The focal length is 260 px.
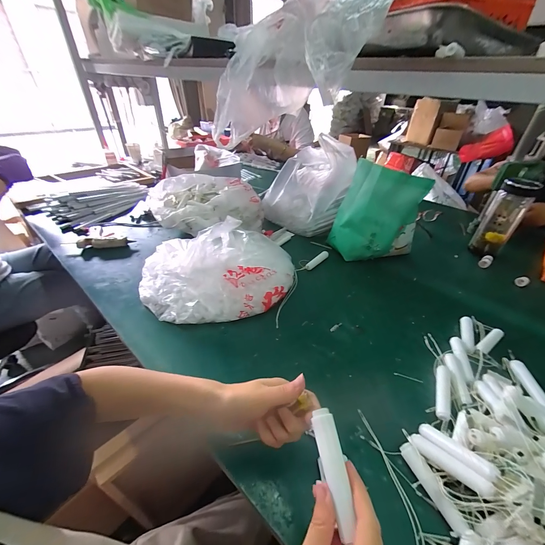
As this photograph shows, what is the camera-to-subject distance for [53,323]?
1.284m

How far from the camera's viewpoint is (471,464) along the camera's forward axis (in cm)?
28.7

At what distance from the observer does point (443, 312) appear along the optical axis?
550mm

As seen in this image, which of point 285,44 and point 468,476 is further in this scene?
point 285,44

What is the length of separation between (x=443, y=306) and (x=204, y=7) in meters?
1.264

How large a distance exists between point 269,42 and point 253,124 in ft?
0.493

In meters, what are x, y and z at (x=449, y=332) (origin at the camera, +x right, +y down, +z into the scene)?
(0.354, 0.120, 0.504)

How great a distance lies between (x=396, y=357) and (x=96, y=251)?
77.7cm

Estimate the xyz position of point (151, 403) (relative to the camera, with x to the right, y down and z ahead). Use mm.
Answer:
(-150, 162, 322)

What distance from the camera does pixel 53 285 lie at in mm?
1040

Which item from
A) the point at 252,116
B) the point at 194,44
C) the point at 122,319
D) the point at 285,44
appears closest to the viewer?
the point at 285,44

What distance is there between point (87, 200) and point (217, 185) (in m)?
0.452

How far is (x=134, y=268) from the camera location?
661 mm

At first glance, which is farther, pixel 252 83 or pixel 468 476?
pixel 252 83

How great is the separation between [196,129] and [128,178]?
4.688 feet

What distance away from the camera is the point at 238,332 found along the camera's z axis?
0.496 m

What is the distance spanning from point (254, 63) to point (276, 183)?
14.68 inches

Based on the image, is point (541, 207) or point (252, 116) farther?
point (541, 207)

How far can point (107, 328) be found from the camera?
40.18 inches

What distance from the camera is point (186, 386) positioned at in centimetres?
31.1

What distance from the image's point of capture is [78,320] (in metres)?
1.361

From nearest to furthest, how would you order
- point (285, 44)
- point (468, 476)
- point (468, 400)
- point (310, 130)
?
point (468, 476) → point (468, 400) → point (285, 44) → point (310, 130)

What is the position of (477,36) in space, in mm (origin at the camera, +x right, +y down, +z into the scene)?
(299, -343, 369)
